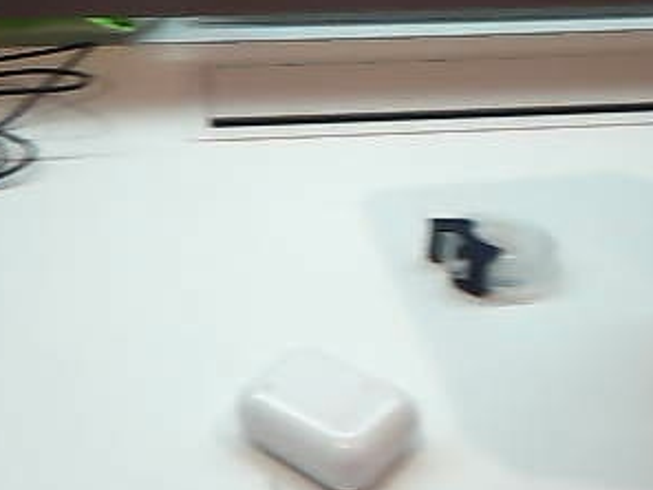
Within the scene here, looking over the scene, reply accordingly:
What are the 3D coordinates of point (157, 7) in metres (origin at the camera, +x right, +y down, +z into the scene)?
(-0.118, -0.165, 0.691)

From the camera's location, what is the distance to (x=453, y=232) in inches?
16.58

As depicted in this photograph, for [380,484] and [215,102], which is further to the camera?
[215,102]

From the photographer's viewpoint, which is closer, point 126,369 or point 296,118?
point 126,369

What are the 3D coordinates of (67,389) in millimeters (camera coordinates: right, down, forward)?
(-92, 51, 360)

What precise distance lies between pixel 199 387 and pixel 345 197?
5.97 inches

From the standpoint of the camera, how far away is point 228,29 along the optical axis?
0.679 metres

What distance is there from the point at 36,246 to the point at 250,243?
9.3cm

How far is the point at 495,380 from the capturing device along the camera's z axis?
36.8 centimetres

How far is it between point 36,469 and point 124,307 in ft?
0.291

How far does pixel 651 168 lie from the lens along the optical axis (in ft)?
1.686

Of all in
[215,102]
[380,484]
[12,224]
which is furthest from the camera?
[215,102]

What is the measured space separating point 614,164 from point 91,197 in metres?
0.266

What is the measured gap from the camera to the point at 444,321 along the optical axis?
39.8 cm

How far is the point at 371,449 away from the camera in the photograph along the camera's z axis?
1.037ft

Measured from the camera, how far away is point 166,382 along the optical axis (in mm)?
364

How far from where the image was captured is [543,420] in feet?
1.150

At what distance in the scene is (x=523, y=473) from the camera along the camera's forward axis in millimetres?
329

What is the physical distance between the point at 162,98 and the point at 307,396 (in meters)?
0.300

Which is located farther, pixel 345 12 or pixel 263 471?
pixel 345 12

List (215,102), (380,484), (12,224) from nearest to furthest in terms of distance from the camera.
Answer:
(380,484) < (12,224) < (215,102)

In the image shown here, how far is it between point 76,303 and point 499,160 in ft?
0.767

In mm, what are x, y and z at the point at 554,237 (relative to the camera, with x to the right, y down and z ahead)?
(104, -4, 455)
